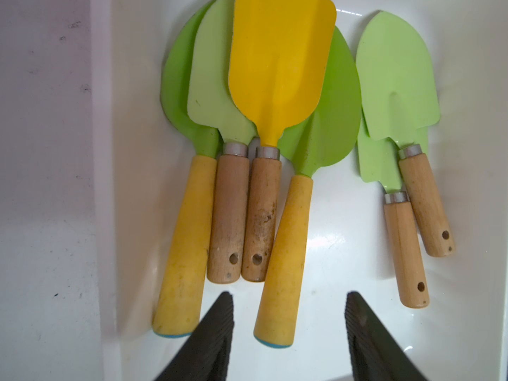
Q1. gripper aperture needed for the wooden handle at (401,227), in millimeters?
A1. approximately 22 millimeters

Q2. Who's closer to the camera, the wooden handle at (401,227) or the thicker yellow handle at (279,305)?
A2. the thicker yellow handle

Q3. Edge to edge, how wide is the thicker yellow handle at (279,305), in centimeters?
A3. approximately 2.3 centimeters

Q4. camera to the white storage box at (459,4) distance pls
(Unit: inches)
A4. approximately 7.0 inches

